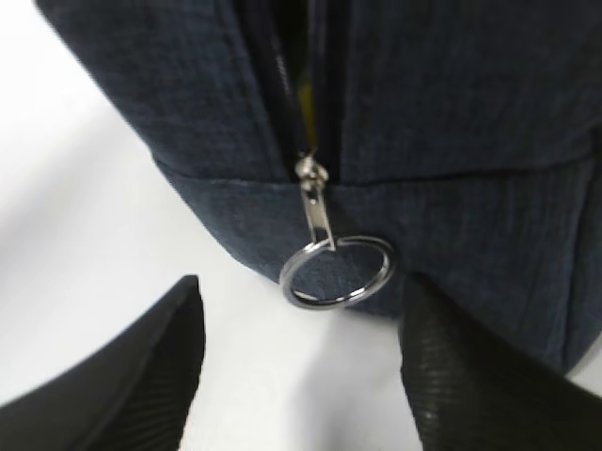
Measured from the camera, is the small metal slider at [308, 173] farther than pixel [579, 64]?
yes
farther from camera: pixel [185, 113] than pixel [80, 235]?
no
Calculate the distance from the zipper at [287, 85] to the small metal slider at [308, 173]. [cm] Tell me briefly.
2.1 cm
